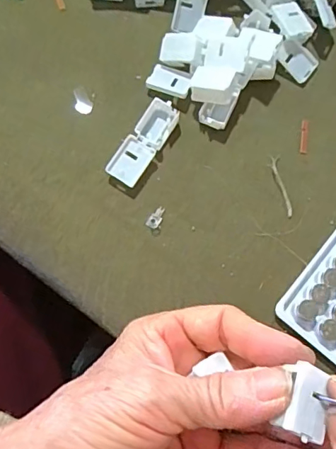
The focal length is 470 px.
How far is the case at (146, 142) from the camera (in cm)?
28.6
